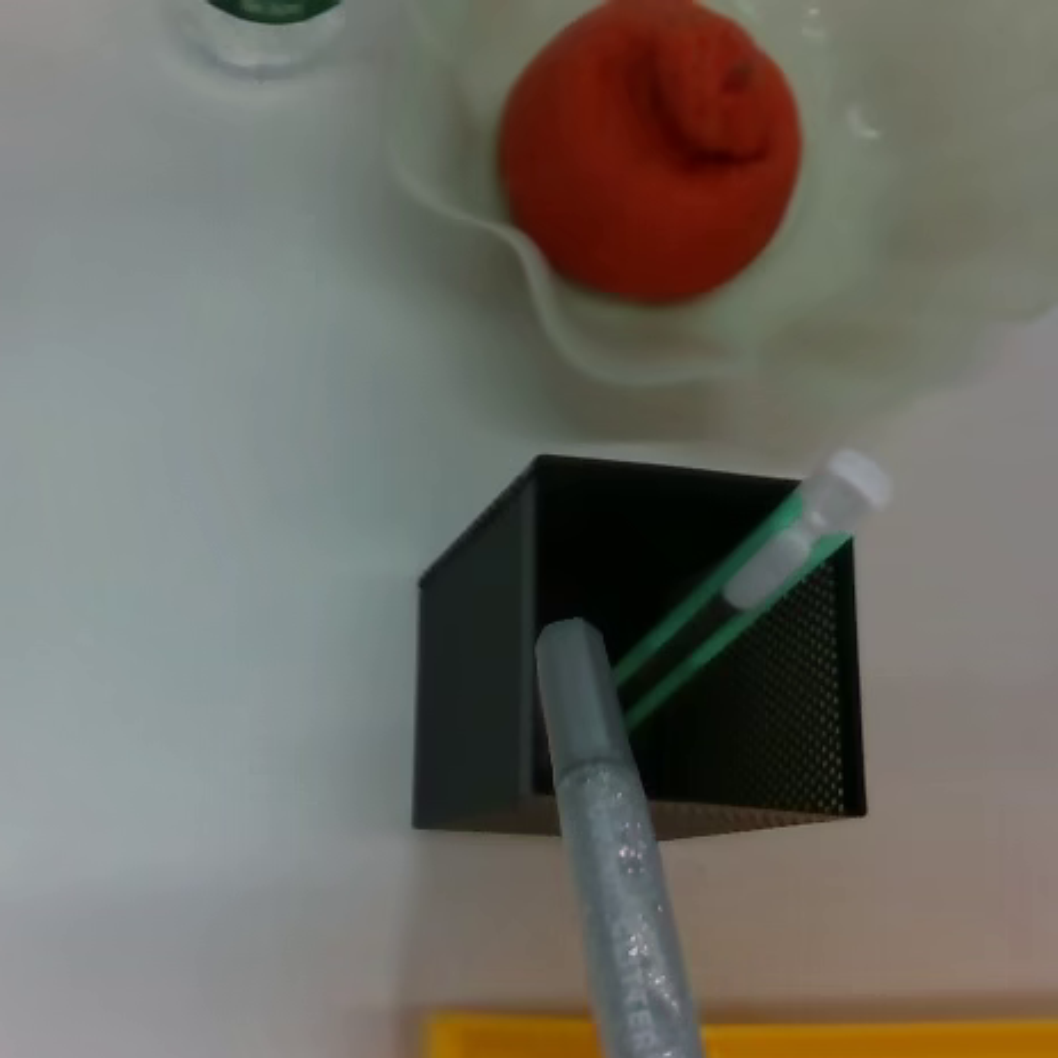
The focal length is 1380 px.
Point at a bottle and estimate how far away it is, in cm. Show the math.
Pixel: (252, 35)
Edges: (188, 38), (337, 38)
Size in pixels = 337 - 188 = 149 px
Real size ≈ 4.5 cm
Depth = focal length · real size / size in pixels = 1380 · 4.5 / 149 = 41.7 cm
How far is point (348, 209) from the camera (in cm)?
42.2
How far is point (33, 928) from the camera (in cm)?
35.1
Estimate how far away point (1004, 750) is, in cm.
41.5
